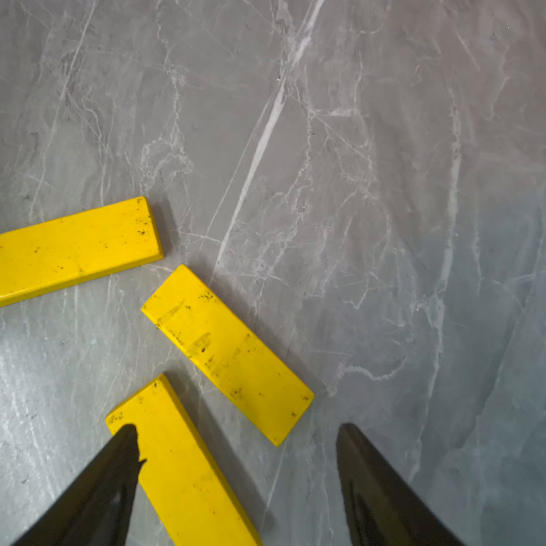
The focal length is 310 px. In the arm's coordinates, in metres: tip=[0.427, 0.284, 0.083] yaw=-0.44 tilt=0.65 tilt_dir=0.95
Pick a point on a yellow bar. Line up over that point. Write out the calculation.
Yellow bar: at (182, 480)
Where the gripper would land: (225, 401)
Error right in the image ~ -0.019 m
Error up in the image ~ -0.032 m
Image right, in the arm's axes = (cos(yaw), sin(yaw)) = (cos(-0.44), sin(-0.44)) = (0.905, -0.426)
Image up, in the arm's axes = (-sin(yaw), cos(yaw)) = (0.426, 0.905)
Move = error right * image right + error up * image up = -0.019 * (0.905, -0.426) + (-0.032) * (0.426, 0.905) = (-0.031, -0.021) m
New position = tip + move = (0.427, 0.284) + (-0.031, -0.021) = (0.396, 0.263) m
Length of the move = sqrt((-0.031)**2 + (-0.021)**2) = 0.037 m
Lined up before moving (within 0.02 m)? 0.037 >= 0.02, so no
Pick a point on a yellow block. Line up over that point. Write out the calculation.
Yellow block: at (12, 266)
Where the gripper would land: (225, 401)
Error right in the image ~ -0.100 m
Error up in the image ~ 0.058 m
Image right, in the arm's axes = (cos(yaw), sin(yaw)) = (cos(-0.44), sin(-0.44)) = (0.905, -0.426)
Image up, in the arm's axes = (-sin(yaw), cos(yaw)) = (0.426, 0.905)
Move = error right * image right + error up * image up = -0.100 * (0.905, -0.426) + 0.058 * (0.426, 0.905) = (-0.066, 0.095) m
New position = tip + move = (0.427, 0.284) + (-0.066, 0.095) = (0.361, 0.379) m
Length of the move = sqrt((-0.066)**2 + 0.095**2) = 0.116 m
Lined up before moving (within 0.02 m)? 0.116 >= 0.02, so no
